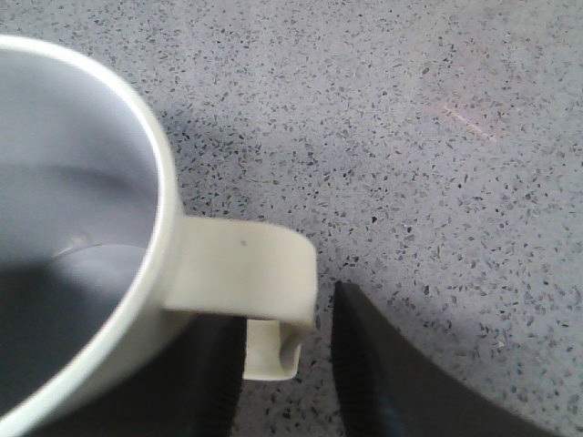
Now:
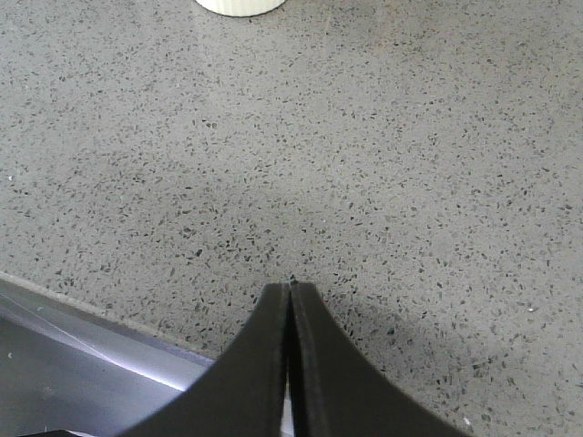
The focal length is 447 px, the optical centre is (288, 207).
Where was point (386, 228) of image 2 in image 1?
out of view
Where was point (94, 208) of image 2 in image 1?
out of view
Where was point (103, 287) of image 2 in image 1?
out of view
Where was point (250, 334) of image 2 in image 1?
on the gripper
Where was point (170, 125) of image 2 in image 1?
out of view
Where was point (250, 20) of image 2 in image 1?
out of view
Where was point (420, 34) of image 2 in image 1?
out of view
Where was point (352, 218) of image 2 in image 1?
out of view
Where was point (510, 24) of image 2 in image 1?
out of view
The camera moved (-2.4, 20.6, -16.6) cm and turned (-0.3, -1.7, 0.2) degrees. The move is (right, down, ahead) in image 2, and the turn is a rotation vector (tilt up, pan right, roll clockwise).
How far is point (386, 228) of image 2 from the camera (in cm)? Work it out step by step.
Match in image 1: out of view, so can't triangulate
Depth ≈ 23.1 cm
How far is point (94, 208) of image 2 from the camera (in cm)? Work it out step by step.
Match in image 1: out of view, so can't triangulate
Depth ≈ 23.6 cm
